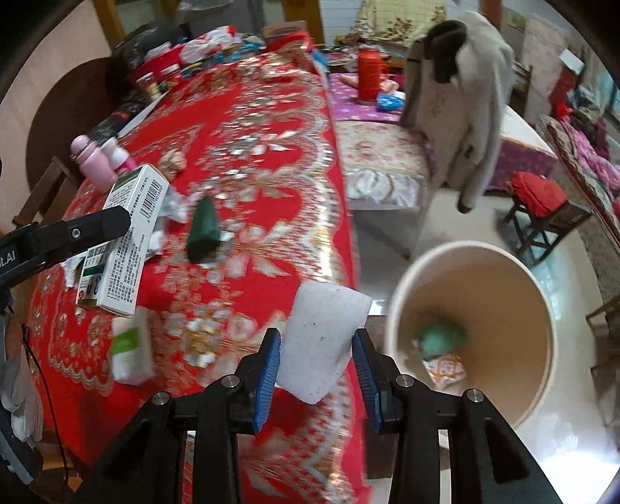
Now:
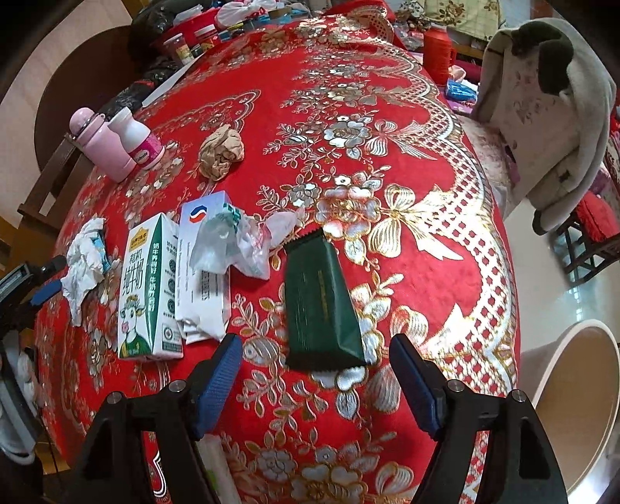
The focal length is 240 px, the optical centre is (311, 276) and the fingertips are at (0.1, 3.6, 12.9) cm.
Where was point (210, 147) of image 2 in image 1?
[164, 162]
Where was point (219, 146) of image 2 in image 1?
[169, 161]
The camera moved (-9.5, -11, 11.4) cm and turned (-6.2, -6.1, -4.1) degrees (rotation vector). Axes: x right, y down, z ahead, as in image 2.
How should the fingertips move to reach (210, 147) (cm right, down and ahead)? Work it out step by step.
Match in image 1: (164, 162)
Lens distortion: too large to triangulate
Depth by eye: about 19.6 cm
Right of the camera: about -9.9 cm
Down from the camera: about -12.7 cm
Offset = (right, down, depth) - fingertips = (-9.9, -12.7, 19.6) - (0.1, 3.6, 12.9) = (-10.0, -16.3, 6.7) cm
Would closing now pinch that exact spot? no
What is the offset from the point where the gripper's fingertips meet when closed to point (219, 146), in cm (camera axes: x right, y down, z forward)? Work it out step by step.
Match in image 1: (169, 161)
Lens distortion: too large to triangulate
Depth by eye: about 20.0 cm
Right of the camera: about -9.1 cm
Down from the camera: about -12.8 cm
Offset = (right, down, depth) - fingertips = (-9.1, -12.8, 20.0) - (0.1, 3.6, 12.9) = (-9.2, -16.4, 7.1) cm
Would closing now pinch that exact spot? no
